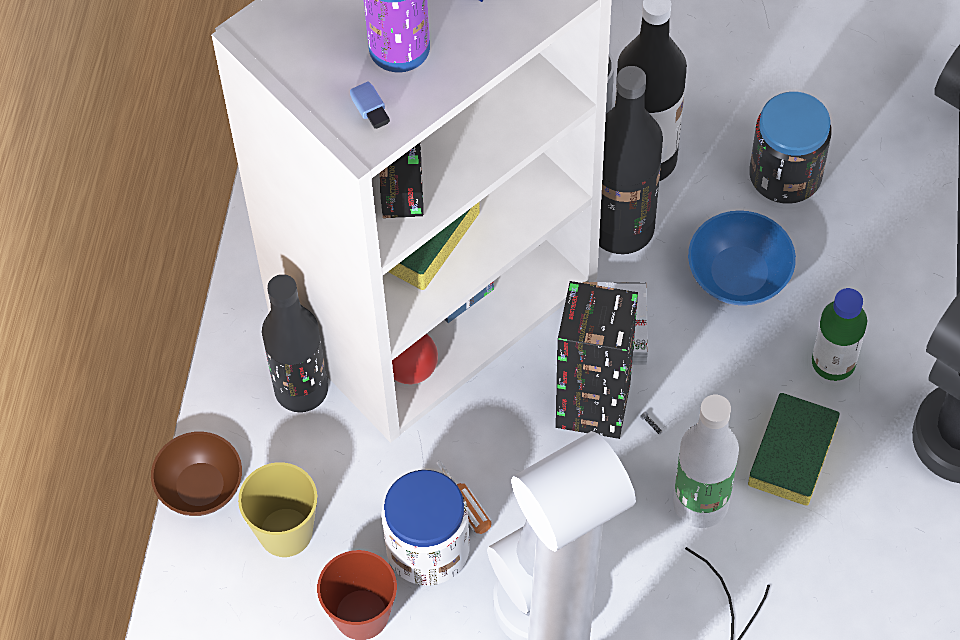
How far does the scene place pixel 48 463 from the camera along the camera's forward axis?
8.680ft

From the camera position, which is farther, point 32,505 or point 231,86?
point 32,505

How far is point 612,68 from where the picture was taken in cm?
271.6

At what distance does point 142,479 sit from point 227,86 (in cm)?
100.8

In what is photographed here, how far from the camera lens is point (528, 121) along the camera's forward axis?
2.339 metres

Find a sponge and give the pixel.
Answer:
(793, 449)

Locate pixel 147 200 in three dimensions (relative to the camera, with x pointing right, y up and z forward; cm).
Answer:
(-41.5, 14.9, 295.5)

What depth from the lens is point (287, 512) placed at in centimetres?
254.4

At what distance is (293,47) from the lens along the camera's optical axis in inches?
85.42

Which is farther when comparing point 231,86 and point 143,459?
point 143,459

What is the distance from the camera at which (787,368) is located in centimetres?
261.9

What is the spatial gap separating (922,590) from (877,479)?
134mm

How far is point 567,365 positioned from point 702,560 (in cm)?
26.1

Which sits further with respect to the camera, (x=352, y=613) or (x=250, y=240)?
(x=250, y=240)

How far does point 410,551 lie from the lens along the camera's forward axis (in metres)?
2.423

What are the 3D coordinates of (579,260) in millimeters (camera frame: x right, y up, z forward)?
(111, 67, 2646)

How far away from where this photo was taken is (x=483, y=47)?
2.166 metres

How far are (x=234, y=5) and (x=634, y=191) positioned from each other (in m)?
0.960

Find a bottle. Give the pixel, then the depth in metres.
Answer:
(293, 348), 2.478 metres
